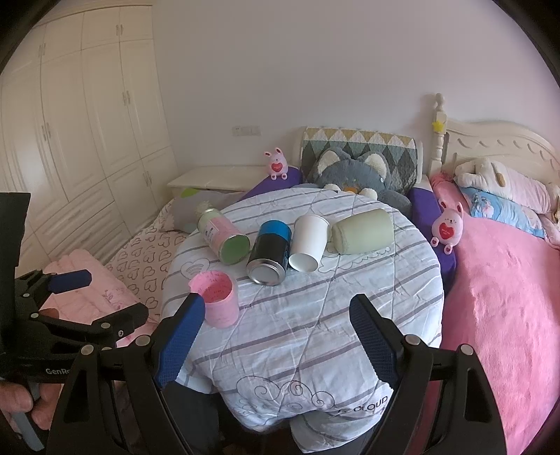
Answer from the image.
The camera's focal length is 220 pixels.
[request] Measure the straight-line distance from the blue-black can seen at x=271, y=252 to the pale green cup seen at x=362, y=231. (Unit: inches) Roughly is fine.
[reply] 7 inches
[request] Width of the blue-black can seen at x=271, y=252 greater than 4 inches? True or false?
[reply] false
